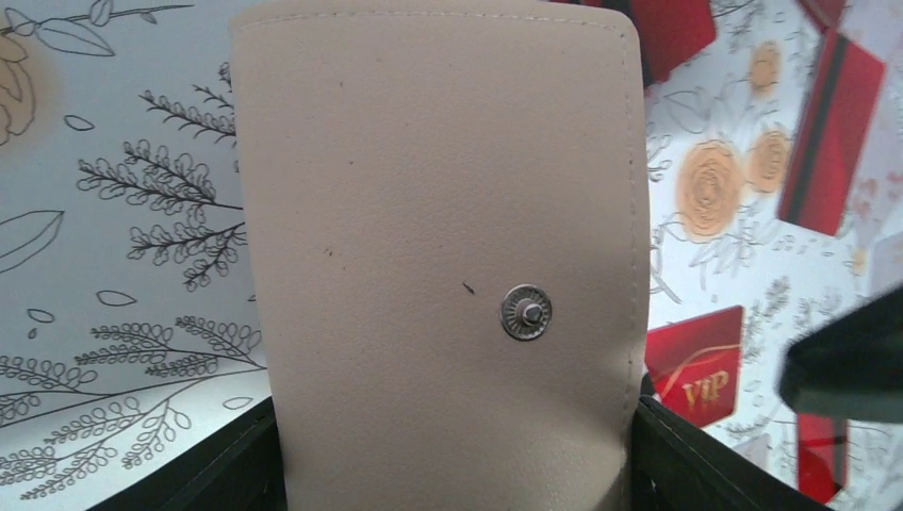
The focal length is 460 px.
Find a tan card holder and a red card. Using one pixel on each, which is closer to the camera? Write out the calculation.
Tan card holder: at (443, 149), depth ≈ 7.2 cm
Red card: at (694, 346), depth ≈ 19.4 cm
Depths: 7.2 < 19.4
Closer: tan card holder
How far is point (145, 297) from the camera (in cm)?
10.3
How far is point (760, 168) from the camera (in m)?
0.20
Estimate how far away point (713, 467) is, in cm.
6.2
